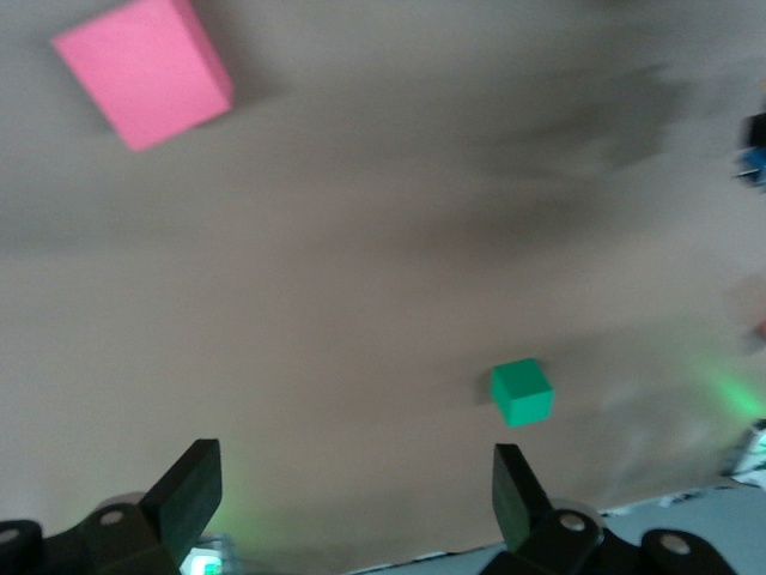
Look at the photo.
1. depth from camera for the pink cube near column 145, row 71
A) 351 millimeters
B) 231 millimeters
B) 231 millimeters
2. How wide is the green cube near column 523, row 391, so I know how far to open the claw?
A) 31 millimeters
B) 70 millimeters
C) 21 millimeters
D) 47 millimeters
B) 70 millimeters
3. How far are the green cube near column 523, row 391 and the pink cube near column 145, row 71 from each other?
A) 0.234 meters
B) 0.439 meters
B) 0.439 meters
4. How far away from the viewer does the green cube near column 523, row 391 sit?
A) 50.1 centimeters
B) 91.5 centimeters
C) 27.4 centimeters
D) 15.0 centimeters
A) 50.1 centimeters
